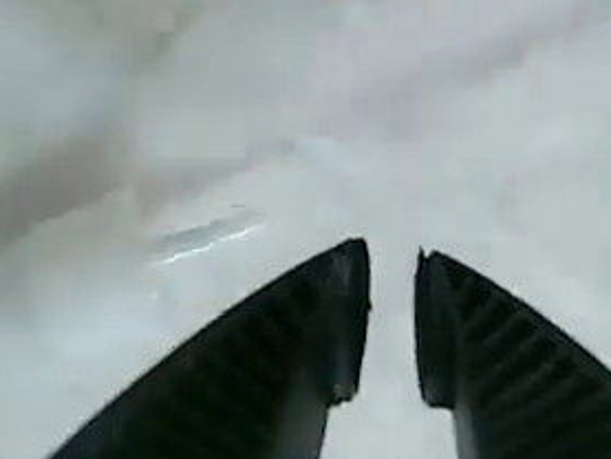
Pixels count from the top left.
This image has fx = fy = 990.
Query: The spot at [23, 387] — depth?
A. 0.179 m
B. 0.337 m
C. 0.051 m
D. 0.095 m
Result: A
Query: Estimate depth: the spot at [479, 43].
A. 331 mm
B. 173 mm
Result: B
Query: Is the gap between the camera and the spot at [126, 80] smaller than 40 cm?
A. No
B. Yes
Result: B
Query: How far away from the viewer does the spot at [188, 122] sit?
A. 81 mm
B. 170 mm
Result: B
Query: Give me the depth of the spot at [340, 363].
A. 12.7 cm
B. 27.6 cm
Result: A
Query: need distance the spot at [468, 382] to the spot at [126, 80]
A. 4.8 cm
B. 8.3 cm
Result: B
